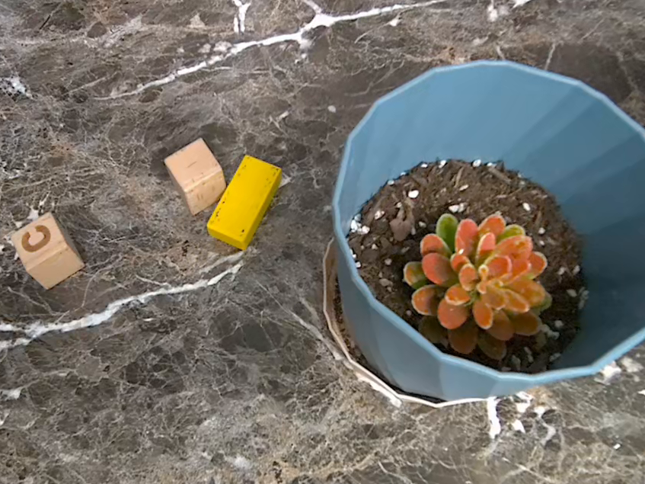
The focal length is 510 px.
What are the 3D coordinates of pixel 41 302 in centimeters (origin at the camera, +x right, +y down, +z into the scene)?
(-19.1, 3.8, 32.6)

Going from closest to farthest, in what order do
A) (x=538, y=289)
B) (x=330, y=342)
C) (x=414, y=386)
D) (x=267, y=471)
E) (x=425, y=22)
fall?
1. (x=538, y=289)
2. (x=414, y=386)
3. (x=267, y=471)
4. (x=330, y=342)
5. (x=425, y=22)

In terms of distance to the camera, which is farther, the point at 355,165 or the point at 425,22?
the point at 425,22

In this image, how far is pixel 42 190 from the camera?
365 mm

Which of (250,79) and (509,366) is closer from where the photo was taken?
(509,366)

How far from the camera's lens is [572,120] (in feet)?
0.832

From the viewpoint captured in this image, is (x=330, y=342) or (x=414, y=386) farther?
(x=330, y=342)

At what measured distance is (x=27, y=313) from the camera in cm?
32.2

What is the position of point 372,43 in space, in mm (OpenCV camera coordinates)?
(37, -145, 430)

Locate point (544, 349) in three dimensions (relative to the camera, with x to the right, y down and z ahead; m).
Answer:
(0.103, 0.048, 0.249)

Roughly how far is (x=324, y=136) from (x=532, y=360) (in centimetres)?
21.3

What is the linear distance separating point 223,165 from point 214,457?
0.632ft

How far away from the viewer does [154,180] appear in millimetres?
370

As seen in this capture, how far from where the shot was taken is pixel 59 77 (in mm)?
412

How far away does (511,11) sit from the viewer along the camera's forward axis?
446mm

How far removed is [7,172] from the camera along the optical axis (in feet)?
1.217

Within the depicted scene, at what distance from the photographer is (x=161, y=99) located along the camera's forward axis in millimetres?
403

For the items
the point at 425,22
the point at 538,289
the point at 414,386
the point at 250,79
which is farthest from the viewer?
the point at 425,22

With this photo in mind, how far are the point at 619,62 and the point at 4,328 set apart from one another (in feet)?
1.567

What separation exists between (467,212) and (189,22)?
291mm

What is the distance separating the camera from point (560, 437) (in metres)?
0.298

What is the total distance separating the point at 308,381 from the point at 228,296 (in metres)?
0.075

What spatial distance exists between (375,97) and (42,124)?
0.259 m
